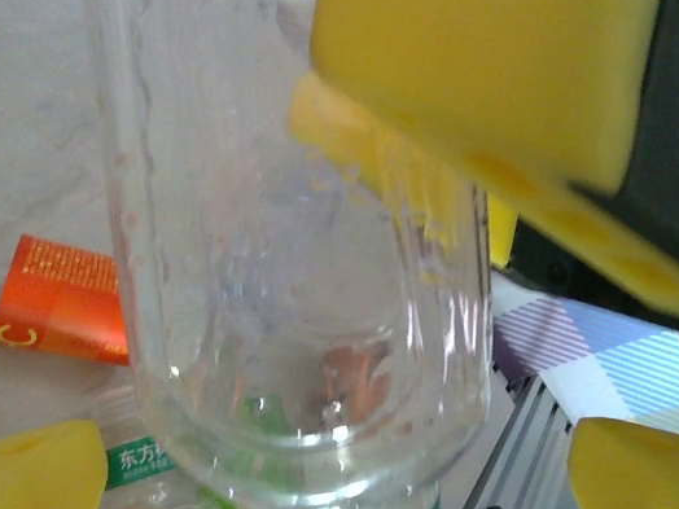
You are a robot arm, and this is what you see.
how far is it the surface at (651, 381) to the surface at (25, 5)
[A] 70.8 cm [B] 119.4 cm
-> [A] 70.8 cm
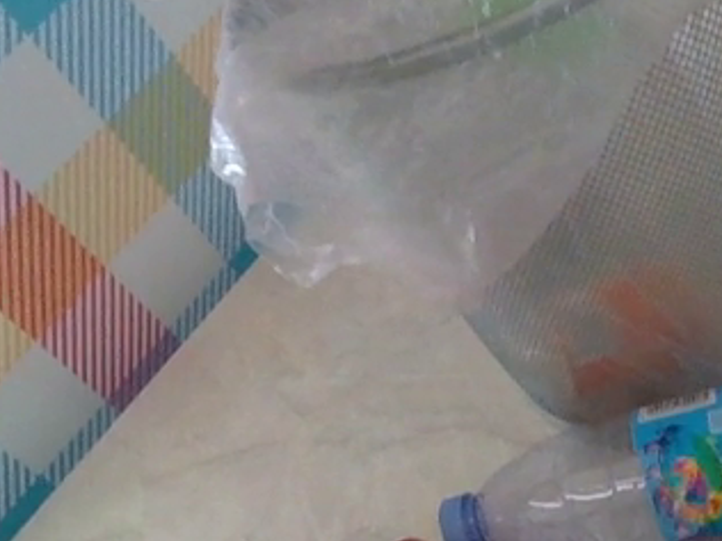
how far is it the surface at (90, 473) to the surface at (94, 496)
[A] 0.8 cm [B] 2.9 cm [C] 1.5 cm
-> [B] 2.9 cm
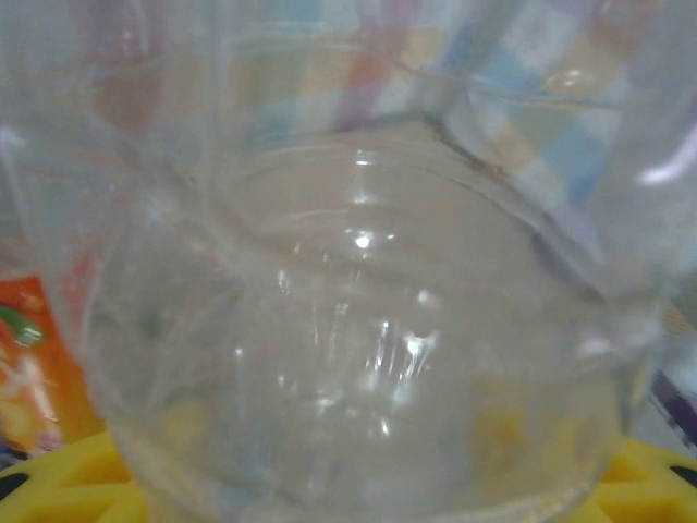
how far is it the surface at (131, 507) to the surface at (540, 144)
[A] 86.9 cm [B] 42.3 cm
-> [B] 42.3 cm
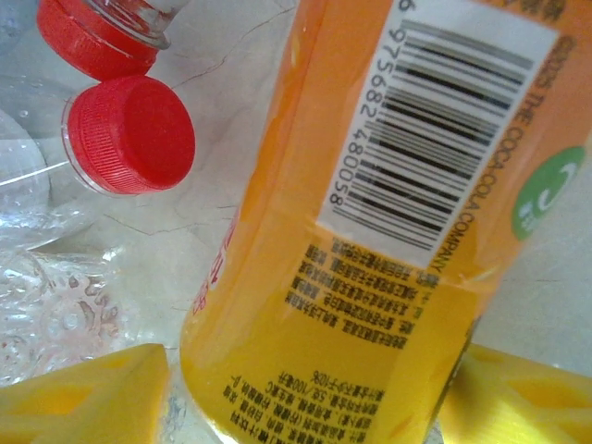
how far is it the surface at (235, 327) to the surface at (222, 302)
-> 0.6 cm
